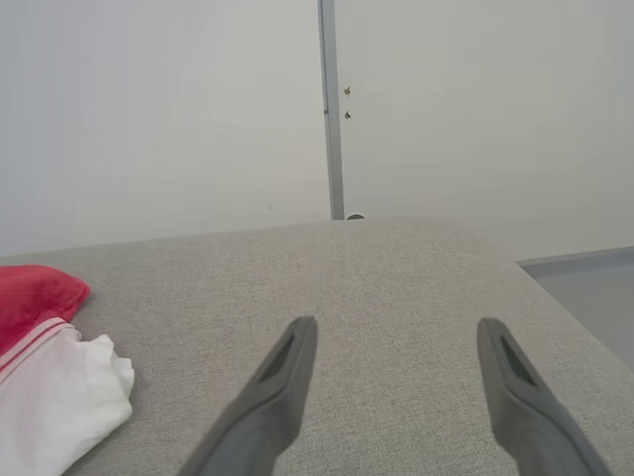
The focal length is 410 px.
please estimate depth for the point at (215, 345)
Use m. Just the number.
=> 0.312
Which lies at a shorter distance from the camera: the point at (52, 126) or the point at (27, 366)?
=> point at (27, 366)
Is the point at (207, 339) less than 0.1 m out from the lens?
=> no
